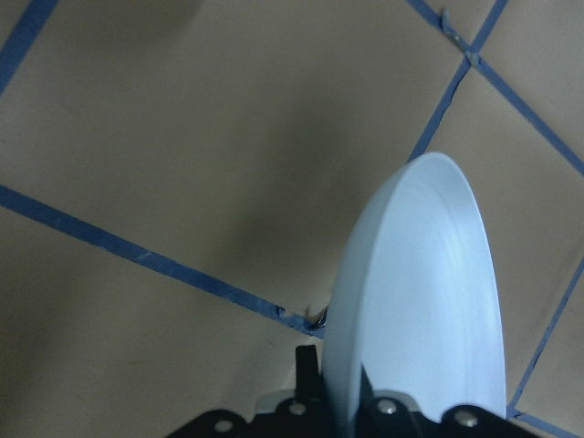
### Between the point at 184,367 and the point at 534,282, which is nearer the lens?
the point at 184,367

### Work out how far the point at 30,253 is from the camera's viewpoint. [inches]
8.9 inches

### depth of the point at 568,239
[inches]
16.0 inches

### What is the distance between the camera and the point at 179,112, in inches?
9.6 inches

